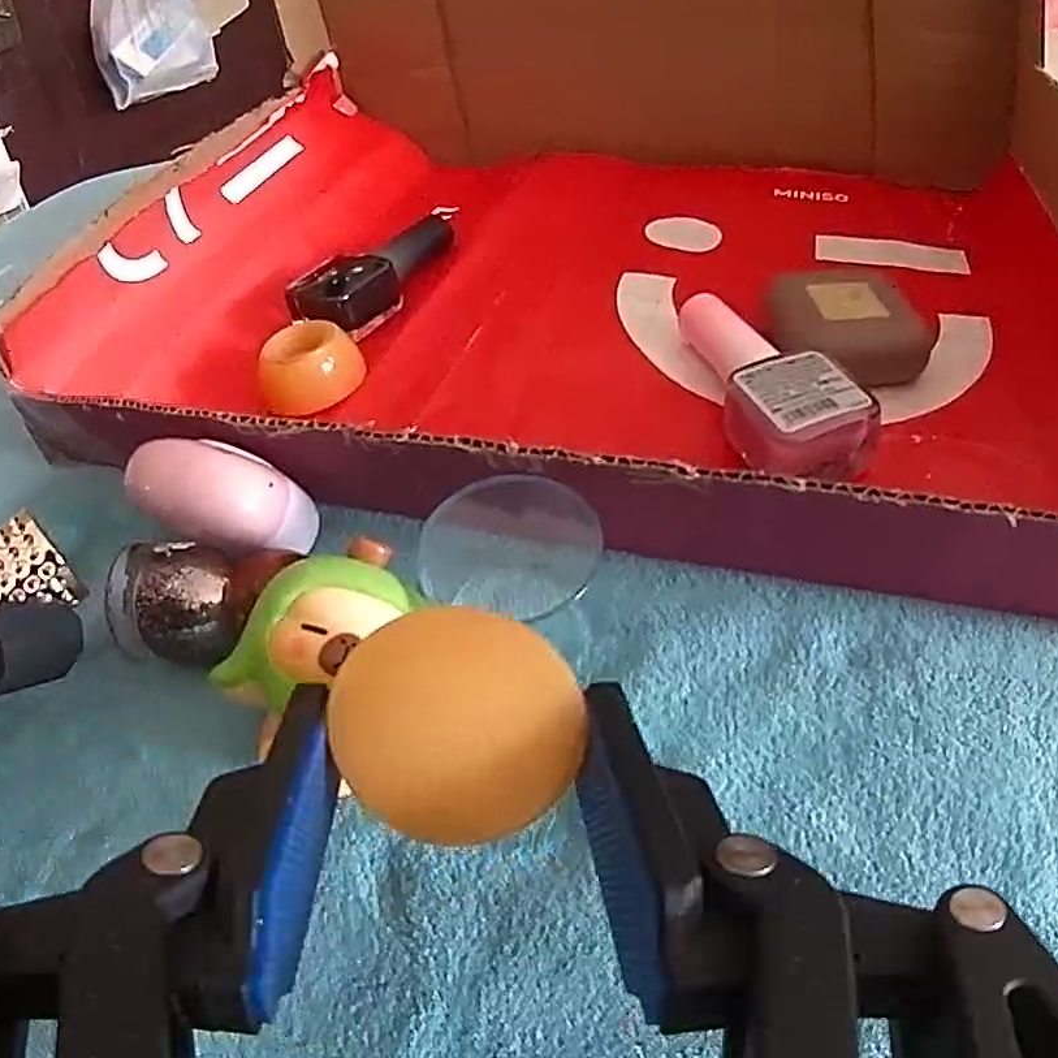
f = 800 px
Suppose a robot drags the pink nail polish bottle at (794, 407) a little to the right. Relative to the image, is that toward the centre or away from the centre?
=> away from the centre
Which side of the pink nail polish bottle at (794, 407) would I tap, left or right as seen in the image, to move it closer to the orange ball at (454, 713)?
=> right
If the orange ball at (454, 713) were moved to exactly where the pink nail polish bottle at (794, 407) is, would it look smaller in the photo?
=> yes
